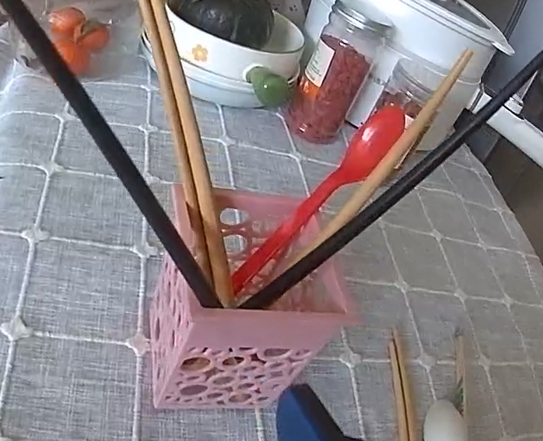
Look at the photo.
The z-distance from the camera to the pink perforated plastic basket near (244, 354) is 21.2 centimeters.
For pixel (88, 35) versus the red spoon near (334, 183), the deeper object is pixel (88, 35).
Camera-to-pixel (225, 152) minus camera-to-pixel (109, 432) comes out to 20.5 centimeters.
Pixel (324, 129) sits 48.6 centimeters from the camera.
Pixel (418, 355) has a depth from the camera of 34.6 centimeters.
